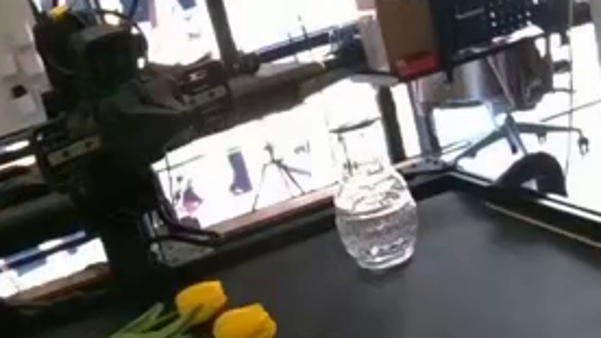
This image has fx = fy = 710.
### Report the point-to-point distance between the surface at (438, 51) and the surface at (31, 254).
1.757m

### Which is farther away in this picture, the surface at (207, 99) or the surface at (599, 188)?
the surface at (599, 188)

### Which one is more in the foreground, the surface at (438, 51) or the surface at (323, 3)?
the surface at (438, 51)

### The surface at (199, 321) or the surface at (31, 254), farther from camera?
the surface at (31, 254)

### What's the camera depth reading for the surface at (369, 330)?
0.538m

### Kindly provide the distance between the surface at (323, 3) and the surface at (369, 330).
3.351m

### Please estimate how far the surface at (599, 188) lies from the surface at (207, 99).
2.768m

